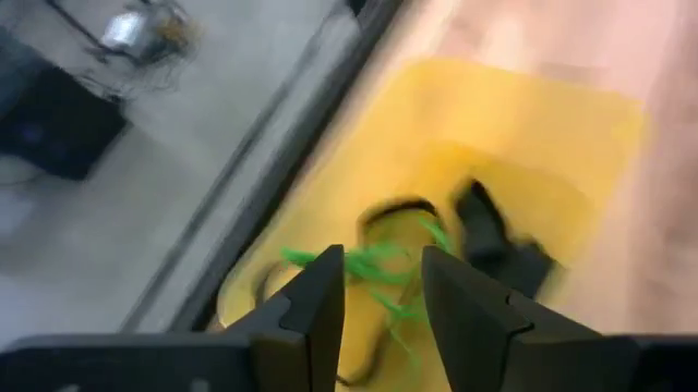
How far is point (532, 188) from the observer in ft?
0.697

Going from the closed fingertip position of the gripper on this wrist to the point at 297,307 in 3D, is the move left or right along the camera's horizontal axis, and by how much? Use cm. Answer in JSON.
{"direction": "left", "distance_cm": 2.1}

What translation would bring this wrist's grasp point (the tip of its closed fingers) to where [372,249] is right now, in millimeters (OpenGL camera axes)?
(3, -12, -110)

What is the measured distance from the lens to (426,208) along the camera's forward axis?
0.715 feet

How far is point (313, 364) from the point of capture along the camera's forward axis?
6.2 cm

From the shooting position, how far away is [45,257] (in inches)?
72.92

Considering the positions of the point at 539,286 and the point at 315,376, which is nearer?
the point at 315,376

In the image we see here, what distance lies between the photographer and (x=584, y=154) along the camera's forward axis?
0.183 metres

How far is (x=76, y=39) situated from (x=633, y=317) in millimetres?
3822

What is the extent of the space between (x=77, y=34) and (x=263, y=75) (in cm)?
208.4

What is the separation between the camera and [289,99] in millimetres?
1773

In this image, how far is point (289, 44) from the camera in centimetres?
201.9

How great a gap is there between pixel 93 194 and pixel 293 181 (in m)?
2.218

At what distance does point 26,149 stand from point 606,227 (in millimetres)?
2479

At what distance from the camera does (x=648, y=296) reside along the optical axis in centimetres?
16.8

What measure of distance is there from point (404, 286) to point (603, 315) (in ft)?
0.326

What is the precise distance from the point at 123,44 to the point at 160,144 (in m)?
1.029

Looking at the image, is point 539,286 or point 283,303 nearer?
point 283,303

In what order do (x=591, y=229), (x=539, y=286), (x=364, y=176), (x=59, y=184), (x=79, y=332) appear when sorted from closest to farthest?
(x=539, y=286) → (x=591, y=229) → (x=364, y=176) → (x=79, y=332) → (x=59, y=184)

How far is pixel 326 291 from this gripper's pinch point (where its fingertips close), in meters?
0.039

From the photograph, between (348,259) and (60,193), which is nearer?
(348,259)

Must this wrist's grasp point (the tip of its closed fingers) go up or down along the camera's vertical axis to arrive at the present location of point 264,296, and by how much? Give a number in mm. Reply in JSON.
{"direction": "down", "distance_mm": 31}

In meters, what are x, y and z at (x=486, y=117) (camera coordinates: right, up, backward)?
(0.079, 0.048, -0.206)

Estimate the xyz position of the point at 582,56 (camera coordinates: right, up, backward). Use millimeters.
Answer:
(164, 102, -248)

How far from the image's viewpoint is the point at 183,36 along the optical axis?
2.537m

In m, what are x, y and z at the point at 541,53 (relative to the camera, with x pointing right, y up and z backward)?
(0.142, 0.109, -0.263)

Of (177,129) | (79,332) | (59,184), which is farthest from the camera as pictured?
(59,184)
